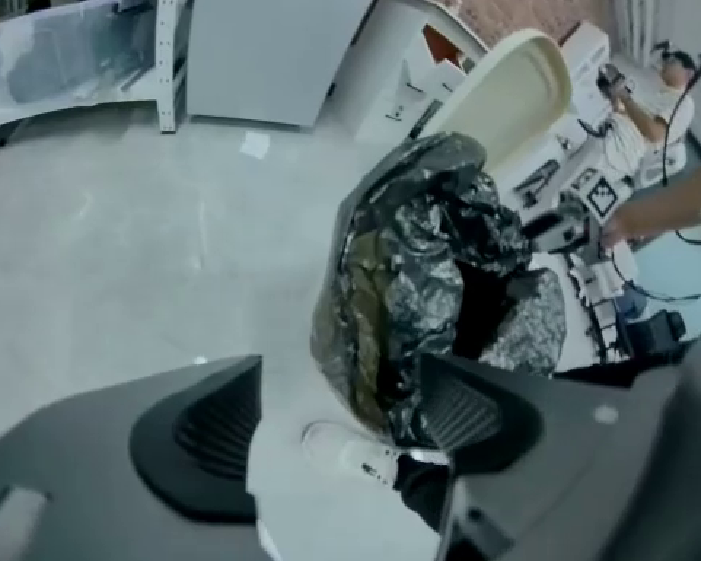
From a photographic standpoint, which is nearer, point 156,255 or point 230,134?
point 156,255

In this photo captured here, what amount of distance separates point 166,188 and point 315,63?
66.8 cm

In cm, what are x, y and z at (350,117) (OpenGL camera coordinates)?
(0.8, 90.6, -103.0)

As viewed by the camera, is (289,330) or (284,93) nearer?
(289,330)

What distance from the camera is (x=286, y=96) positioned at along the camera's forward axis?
0.650m

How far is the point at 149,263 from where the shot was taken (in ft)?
1.409

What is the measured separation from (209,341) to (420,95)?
1336mm

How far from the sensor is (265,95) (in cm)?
61.5

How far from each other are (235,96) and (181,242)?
0.574 meters

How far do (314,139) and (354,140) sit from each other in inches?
10.44

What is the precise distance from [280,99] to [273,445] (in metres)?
1.091

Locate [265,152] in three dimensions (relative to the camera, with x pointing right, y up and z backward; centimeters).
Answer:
(-32.1, 48.4, -71.5)

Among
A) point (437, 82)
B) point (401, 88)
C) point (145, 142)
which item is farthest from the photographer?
point (401, 88)

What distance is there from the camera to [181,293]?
0.451 metres

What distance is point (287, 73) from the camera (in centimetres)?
56.2

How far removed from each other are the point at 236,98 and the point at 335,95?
31.80 inches

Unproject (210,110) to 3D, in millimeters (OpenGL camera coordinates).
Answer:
(-517, 617, -577)

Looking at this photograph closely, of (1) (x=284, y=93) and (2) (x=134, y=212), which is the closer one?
(2) (x=134, y=212)

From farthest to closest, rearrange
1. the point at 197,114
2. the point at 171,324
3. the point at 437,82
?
1. the point at 437,82
2. the point at 197,114
3. the point at 171,324

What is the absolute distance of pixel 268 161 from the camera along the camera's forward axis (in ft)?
2.318

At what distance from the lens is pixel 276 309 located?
1.798 feet

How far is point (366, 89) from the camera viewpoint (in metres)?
0.882

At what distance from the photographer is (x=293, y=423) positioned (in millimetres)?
465
